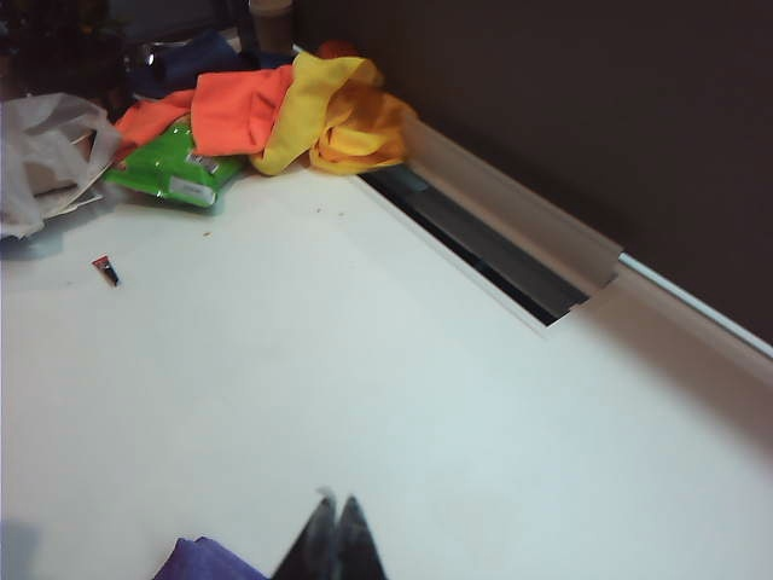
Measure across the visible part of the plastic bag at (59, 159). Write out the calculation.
Physical size: about 13.9 cm
Edge pixels: (59, 93), (59, 213)
Size in the image = 213 - 93 = 120 px
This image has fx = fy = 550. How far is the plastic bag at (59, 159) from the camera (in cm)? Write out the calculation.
Distance = focal length * physical size / size in the image = 550 * 13.9 / 120 = 63.7 cm
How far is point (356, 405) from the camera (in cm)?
50.0
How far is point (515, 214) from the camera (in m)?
0.667
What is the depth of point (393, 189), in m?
0.738
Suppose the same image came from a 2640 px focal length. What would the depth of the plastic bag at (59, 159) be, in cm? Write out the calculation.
Distance = focal length * physical size / size in the image = 2640 * 13.9 / 120 = 305.8 cm
